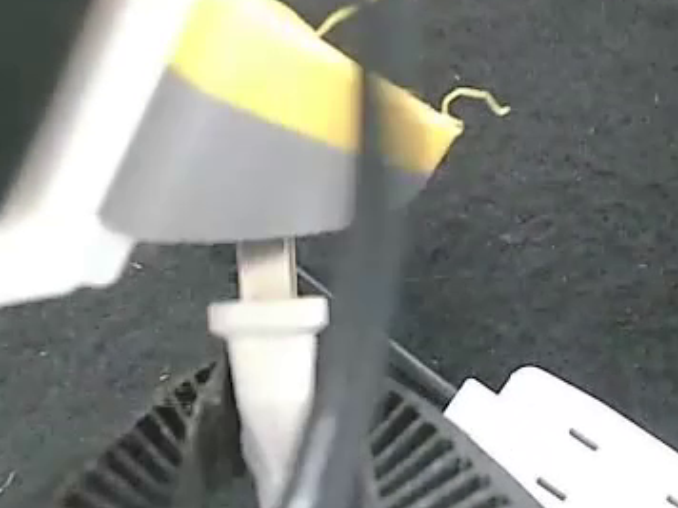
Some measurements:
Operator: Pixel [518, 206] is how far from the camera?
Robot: 0.211 meters
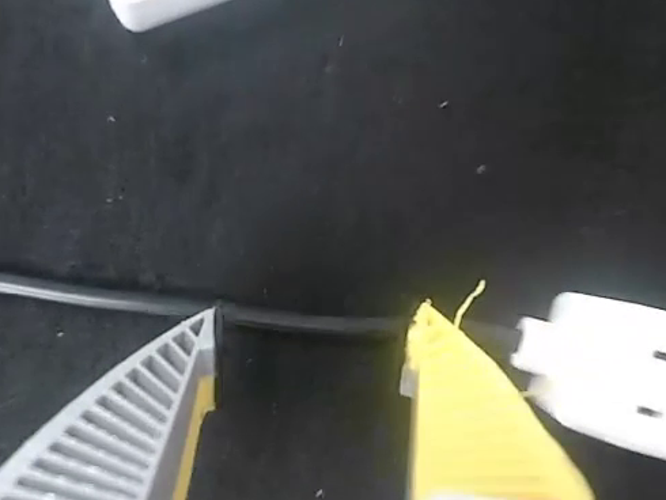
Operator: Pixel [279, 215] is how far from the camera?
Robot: 0.141 meters
